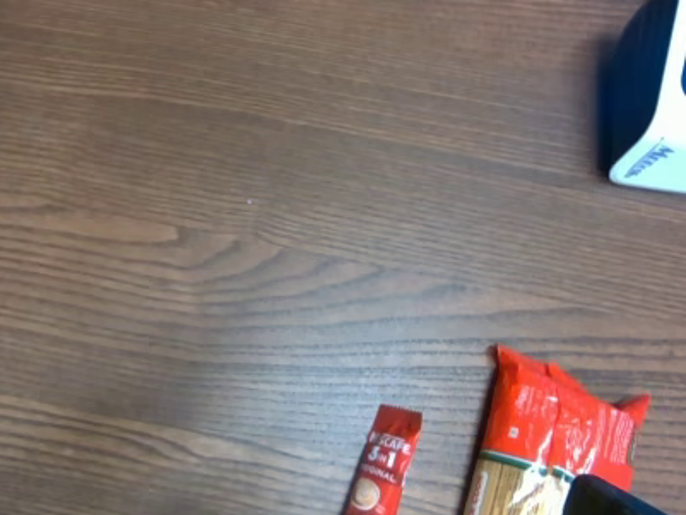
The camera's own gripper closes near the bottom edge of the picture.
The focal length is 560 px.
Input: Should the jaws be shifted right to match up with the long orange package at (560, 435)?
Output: Yep
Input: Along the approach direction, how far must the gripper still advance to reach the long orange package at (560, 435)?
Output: Approximately 17.7 cm
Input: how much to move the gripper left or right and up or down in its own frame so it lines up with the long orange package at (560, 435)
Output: Right: 16.8 cm, then down: 12.7 cm
